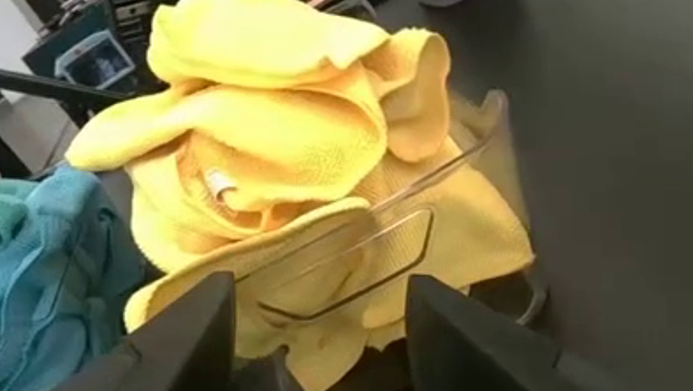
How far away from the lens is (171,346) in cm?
7.0

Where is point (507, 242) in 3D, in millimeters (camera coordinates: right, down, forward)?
(66, 20, 249)

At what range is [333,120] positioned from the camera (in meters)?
0.24

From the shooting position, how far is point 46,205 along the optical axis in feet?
1.12

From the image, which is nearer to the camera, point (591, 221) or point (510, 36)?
point (591, 221)

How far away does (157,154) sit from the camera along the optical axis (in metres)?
0.26

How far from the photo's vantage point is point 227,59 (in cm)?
26.9

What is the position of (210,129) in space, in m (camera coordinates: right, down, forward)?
(-0.060, -0.029, 0.245)

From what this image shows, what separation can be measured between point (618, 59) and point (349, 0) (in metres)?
0.42

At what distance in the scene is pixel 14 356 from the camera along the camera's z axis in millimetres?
296

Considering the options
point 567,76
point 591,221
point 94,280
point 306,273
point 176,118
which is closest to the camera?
point 306,273

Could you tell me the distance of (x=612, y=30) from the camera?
1.449 feet

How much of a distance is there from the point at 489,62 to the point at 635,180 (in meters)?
0.20

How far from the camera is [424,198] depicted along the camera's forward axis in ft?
0.72

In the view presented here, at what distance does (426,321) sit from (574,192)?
0.854 feet

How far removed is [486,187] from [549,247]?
93 mm

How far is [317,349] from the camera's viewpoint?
276 millimetres

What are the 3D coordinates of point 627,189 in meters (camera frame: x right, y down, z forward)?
(0.144, -0.003, 0.316)

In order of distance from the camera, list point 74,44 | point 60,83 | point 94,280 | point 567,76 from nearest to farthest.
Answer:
1. point 94,280
2. point 567,76
3. point 60,83
4. point 74,44

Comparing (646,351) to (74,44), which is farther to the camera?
(74,44)

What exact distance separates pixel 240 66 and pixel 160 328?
0.20 metres

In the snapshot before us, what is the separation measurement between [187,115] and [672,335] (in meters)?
0.22

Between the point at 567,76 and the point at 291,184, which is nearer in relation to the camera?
the point at 291,184
